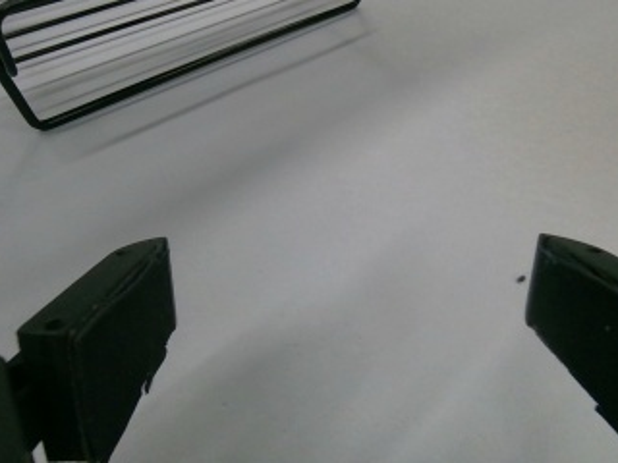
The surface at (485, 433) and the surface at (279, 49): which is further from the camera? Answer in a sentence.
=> Between the surface at (485, 433) and the surface at (279, 49), the more distant from the lens is the surface at (279, 49).
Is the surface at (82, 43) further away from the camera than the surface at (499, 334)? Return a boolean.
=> true
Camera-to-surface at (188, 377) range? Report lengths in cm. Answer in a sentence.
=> The surface at (188, 377) appears at a camera distance of 12.9 cm.
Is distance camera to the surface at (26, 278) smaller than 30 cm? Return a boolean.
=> true
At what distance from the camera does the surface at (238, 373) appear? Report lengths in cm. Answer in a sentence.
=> Seen from the camera, the surface at (238, 373) lies at a depth of 13.1 cm.
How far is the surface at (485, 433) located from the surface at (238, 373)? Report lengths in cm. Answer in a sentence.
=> A straight line from the surface at (485, 433) to the surface at (238, 373) would be 7.7 cm long.
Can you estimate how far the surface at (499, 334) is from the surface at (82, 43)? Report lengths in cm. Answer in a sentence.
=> The 3D distance between the surface at (82, 43) and the surface at (499, 334) comes to 24.6 cm.
